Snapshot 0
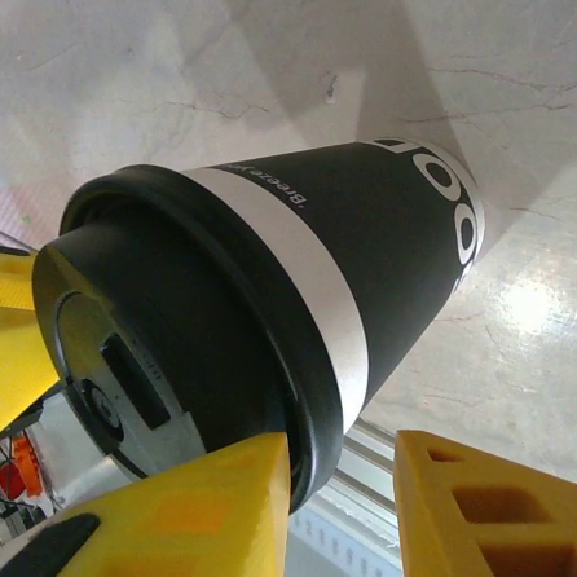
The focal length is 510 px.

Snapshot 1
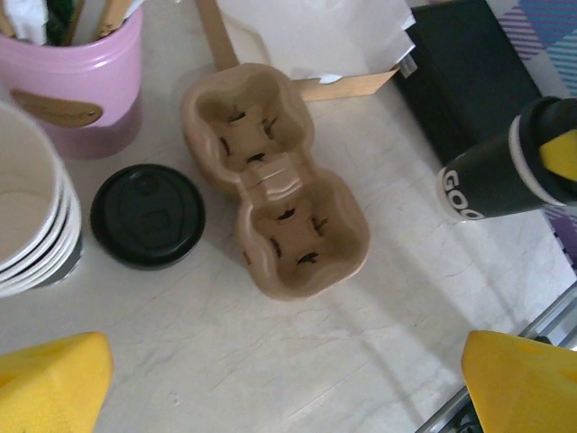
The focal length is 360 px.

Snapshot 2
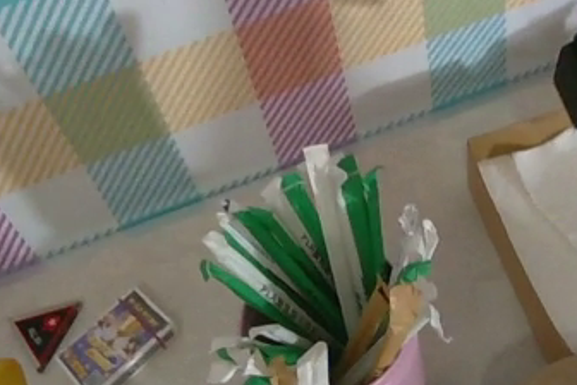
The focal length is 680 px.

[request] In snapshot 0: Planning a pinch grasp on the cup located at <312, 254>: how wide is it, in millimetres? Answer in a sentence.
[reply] The cup located at <312, 254> is roughly 78 mm across.
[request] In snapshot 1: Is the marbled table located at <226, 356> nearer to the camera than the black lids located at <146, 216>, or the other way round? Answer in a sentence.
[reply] The black lids located at <146, 216> and the marbled table located at <226, 356> differ in depth, and the closer of them is the black lids.
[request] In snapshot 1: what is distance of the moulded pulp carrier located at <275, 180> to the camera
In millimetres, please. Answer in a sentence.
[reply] The estimated depth of the moulded pulp carrier located at <275, 180> from the camera is 307 mm.
